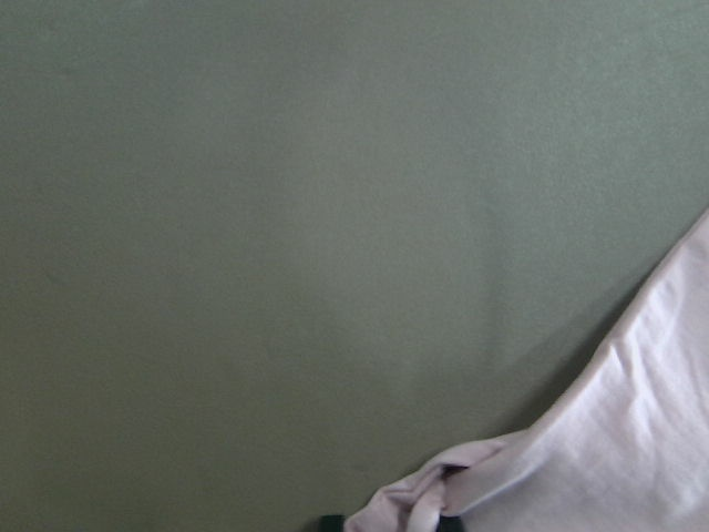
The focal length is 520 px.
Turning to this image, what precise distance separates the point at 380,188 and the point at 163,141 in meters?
0.07

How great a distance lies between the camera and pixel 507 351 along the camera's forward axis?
0.16m

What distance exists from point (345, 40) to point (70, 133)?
9.3 cm

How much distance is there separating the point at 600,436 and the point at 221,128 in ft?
0.50

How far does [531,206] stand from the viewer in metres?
0.17

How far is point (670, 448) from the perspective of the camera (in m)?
0.16

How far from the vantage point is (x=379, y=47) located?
0.17 m

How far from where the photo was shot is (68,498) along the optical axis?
0.499 ft

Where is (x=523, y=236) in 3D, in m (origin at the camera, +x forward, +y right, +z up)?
(0.165, 0.054, 0.010)

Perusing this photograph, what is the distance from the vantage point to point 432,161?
16.6 centimetres

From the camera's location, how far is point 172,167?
0.537 feet

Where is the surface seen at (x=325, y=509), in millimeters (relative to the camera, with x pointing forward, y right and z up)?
(154, -9, -72)

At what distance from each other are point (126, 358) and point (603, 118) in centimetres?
17.0

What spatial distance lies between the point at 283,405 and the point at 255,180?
7.1 centimetres

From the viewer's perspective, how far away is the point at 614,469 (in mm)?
159

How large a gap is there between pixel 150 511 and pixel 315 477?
0.163 ft

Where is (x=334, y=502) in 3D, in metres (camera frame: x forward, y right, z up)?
(0.154, -0.006, -0.070)

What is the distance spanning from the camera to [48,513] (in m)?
0.15
